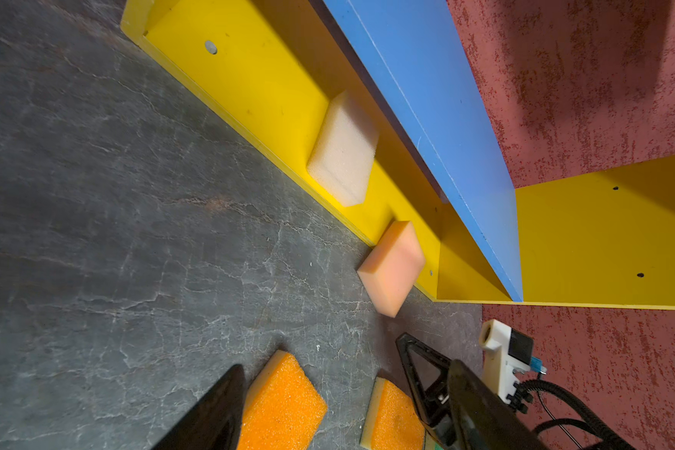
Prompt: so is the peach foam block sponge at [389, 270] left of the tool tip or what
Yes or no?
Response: No

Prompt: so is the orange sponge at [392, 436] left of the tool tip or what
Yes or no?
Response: No

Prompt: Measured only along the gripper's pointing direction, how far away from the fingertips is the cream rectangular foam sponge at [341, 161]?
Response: ~8in

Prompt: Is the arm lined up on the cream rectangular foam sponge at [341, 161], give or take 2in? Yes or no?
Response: Yes

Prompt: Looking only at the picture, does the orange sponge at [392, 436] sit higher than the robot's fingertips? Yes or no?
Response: No

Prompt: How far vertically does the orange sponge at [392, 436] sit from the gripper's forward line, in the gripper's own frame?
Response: Down: 10in

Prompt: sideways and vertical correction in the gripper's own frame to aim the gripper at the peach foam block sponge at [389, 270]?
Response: Right: 2in, then down: 4in

